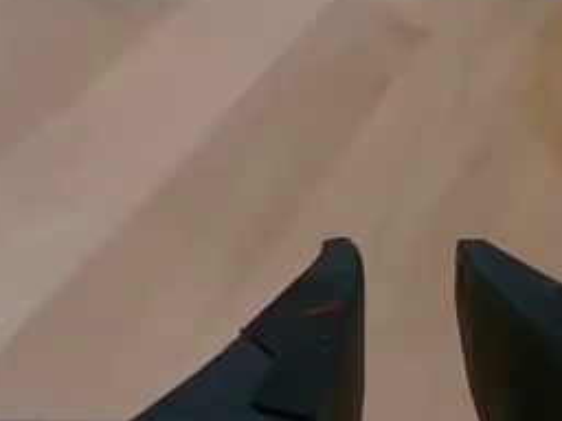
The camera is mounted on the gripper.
the spot at pixel 203,336 range from camera:
23.7 centimeters
distance between the spot at pixel 235,373 and the spot at pixel 429,251:
22.0 centimeters
the spot at pixel 429,251 depth estimate:
27.9 centimeters
direct distance the spot at pixel 407,145–the spot at pixel 3,305:
16.9 centimeters
true distance the spot at pixel 91,389 to the spot at pixel 424,389:
11.0 centimeters
depth order the spot at pixel 235,373 vs the spot at pixel 91,389 - farther:
the spot at pixel 91,389
